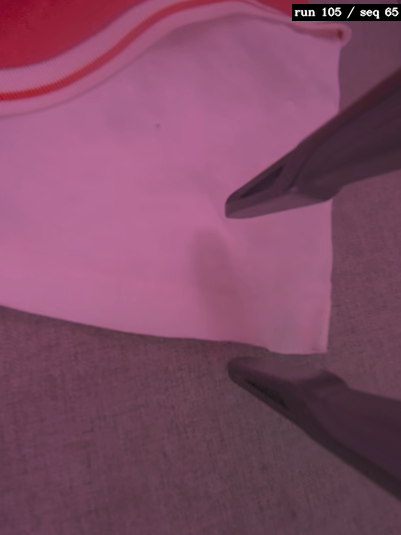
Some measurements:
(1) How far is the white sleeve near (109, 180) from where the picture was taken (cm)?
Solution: 12 cm.
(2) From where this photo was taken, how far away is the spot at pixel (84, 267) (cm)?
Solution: 11 cm.
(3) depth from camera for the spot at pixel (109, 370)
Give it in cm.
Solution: 10 cm.
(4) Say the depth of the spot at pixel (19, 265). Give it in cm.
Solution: 10 cm.
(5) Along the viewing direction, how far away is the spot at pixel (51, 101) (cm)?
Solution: 12 cm.
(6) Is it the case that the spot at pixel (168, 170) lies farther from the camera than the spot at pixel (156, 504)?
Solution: Yes.
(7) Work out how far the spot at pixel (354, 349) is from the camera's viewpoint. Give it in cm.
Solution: 12 cm.
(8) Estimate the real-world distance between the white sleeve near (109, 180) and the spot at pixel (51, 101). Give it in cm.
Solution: 3 cm.
